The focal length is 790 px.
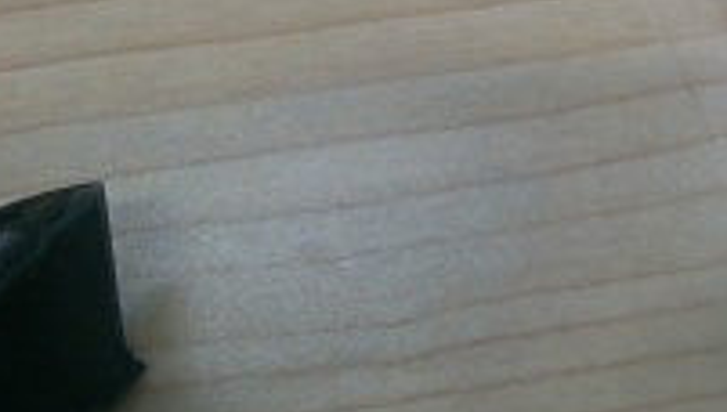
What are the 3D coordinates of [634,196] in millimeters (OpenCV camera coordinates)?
(38, -1, 107)

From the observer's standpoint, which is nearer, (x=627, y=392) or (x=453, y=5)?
(x=627, y=392)

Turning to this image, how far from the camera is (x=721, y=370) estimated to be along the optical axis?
0.10 m

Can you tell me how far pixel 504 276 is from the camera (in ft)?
0.34

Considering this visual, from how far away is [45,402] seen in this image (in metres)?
0.08

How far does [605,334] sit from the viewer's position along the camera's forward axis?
0.327 ft

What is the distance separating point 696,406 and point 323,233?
53 millimetres

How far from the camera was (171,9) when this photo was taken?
0.12 m

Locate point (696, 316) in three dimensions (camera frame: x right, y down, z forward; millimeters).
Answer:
(44, 14, 99)

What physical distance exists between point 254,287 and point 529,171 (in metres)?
0.04

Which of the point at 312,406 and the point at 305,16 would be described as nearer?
the point at 312,406

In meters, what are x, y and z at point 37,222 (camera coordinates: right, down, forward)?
(-0.031, 0.002, 0.079)

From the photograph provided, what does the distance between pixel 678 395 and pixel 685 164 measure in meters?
0.03

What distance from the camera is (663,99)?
11.2 centimetres

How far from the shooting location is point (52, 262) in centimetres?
7.6

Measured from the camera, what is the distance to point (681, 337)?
0.10 m

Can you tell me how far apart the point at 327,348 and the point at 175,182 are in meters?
0.03

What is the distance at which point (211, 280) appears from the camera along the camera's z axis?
0.11 metres

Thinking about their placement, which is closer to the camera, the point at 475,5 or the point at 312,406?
the point at 312,406

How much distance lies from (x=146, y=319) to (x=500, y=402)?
0.154 feet

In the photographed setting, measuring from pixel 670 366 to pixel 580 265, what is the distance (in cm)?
1.7
